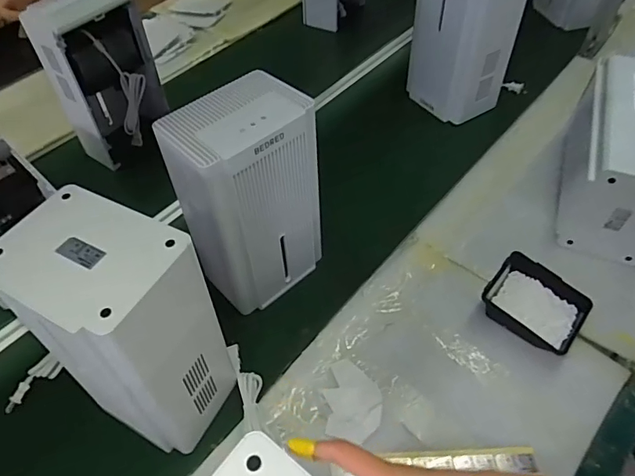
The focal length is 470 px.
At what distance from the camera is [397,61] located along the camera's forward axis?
4.156ft

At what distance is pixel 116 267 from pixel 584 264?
0.783m

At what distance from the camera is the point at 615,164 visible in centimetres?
90.2

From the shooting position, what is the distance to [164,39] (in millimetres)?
1371

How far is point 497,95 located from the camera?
3.616 feet

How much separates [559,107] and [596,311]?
1.507ft

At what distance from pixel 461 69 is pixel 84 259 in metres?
0.882

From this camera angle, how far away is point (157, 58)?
4.437ft

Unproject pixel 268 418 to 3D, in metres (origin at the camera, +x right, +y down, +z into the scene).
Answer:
(-0.072, 0.260, 0.681)

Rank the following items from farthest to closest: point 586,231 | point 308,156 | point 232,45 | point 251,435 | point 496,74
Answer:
point 232,45 → point 496,74 → point 586,231 → point 308,156 → point 251,435

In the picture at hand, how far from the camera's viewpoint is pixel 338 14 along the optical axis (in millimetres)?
1402

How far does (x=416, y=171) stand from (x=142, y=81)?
761mm

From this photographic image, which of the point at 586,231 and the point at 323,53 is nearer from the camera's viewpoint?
the point at 586,231

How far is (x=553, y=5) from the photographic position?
54.52 inches

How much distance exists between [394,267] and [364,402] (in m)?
0.243

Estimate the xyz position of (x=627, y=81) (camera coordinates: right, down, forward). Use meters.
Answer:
(0.563, -0.287, 0.879)

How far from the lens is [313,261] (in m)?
0.862

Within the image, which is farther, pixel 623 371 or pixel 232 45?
pixel 232 45

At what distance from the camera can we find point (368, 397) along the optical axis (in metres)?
0.707

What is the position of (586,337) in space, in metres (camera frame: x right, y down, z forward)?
(0.423, 0.156, 0.773)

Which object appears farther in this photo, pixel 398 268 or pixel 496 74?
pixel 496 74

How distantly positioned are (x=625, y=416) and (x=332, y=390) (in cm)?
41.8

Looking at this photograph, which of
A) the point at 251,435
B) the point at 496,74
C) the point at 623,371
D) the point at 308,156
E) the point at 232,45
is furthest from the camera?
the point at 232,45
